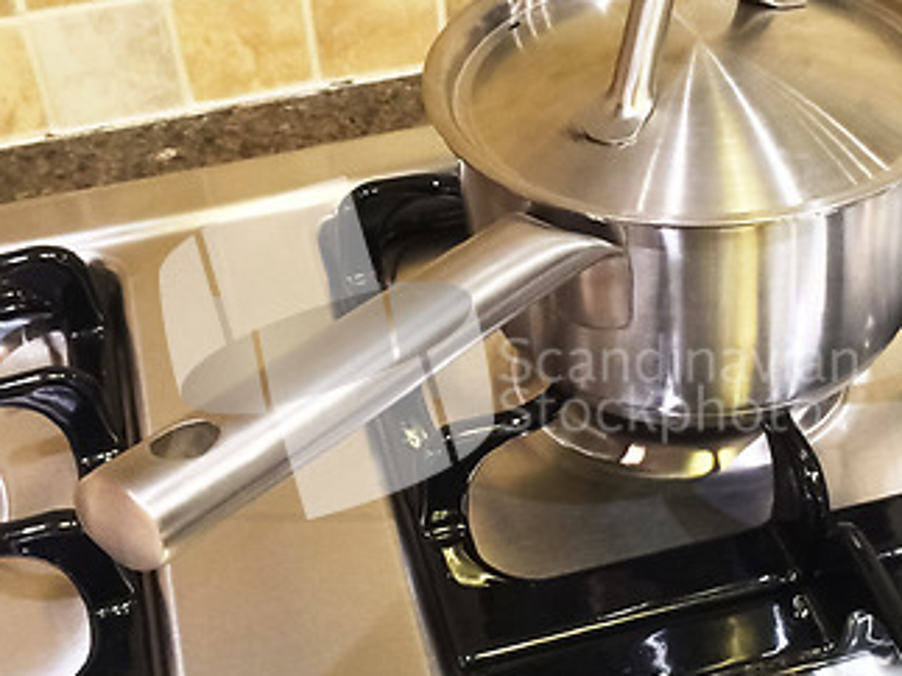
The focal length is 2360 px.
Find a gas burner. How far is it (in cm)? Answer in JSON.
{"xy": [668, 442], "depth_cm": 76.6}
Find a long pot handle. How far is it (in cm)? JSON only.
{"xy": [328, 386], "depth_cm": 61.8}
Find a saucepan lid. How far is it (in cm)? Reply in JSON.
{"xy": [702, 79], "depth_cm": 71.2}
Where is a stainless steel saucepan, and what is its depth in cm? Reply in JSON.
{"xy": [632, 210], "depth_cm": 67.5}
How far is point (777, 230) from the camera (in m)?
0.660
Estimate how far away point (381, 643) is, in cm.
70.9
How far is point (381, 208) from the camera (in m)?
0.856
